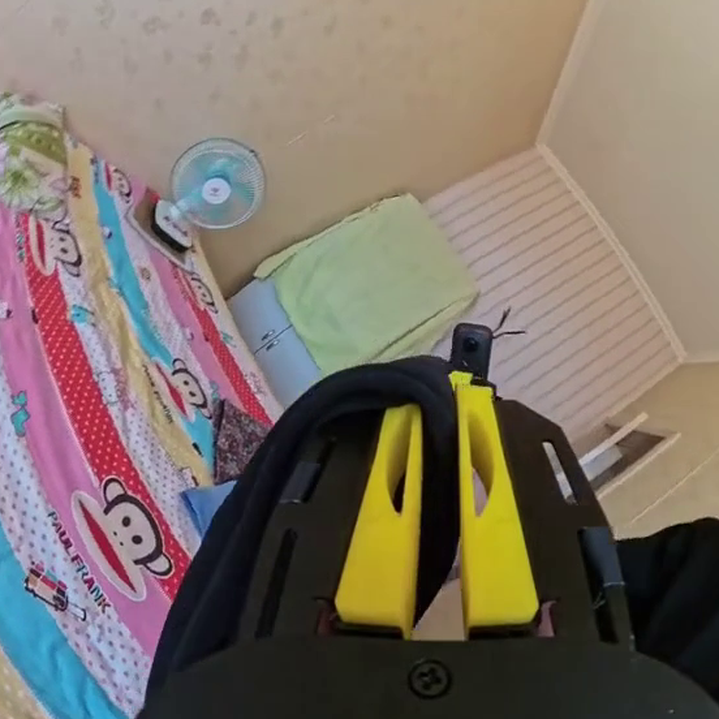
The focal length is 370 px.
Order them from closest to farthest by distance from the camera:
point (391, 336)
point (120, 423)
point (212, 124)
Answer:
point (120, 423)
point (212, 124)
point (391, 336)

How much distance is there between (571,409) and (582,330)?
0.633 m

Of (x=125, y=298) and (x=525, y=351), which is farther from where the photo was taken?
(x=525, y=351)

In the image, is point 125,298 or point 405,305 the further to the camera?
point 405,305

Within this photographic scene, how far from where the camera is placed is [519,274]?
100.93 inches

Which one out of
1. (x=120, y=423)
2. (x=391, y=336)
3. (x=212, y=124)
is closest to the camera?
(x=120, y=423)

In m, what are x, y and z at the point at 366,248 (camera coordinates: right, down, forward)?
(0.031, -0.773, 2.517)

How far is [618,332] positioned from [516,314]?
864mm

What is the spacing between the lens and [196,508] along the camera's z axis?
30.74 inches

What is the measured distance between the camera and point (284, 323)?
8.290 ft

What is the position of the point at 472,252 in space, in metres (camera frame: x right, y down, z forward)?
(0.826, -0.833, 2.638)

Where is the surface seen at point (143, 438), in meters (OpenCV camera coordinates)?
(-0.525, 0.171, 0.805)

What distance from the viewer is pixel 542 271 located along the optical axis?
8.297ft

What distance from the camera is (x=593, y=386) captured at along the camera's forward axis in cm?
241.8

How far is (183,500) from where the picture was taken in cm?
78.7

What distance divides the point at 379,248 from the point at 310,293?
1.857ft

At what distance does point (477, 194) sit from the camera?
8.752 feet

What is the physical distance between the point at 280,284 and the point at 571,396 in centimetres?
230.0

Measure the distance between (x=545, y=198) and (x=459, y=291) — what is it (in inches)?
45.10

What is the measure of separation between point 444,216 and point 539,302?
998mm

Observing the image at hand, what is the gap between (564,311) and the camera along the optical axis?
248.1 centimetres

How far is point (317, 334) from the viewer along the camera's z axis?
2.466 metres

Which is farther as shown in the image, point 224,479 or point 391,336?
point 391,336
